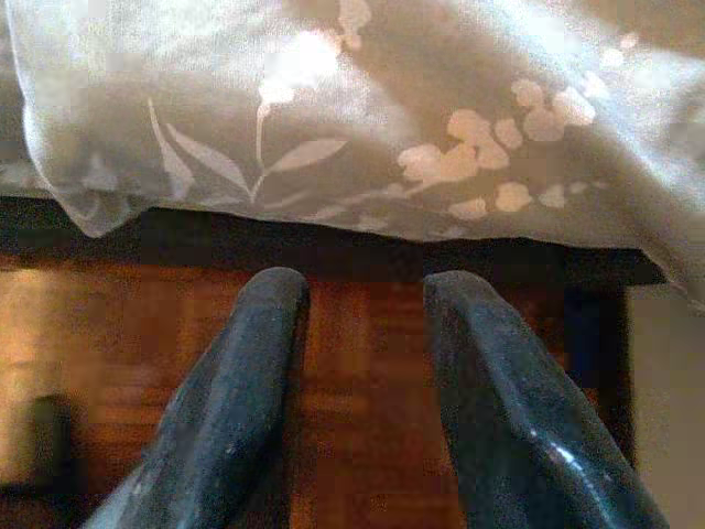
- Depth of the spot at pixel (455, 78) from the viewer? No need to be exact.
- 155 mm
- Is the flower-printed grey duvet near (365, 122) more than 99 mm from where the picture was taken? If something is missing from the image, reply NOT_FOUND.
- Yep
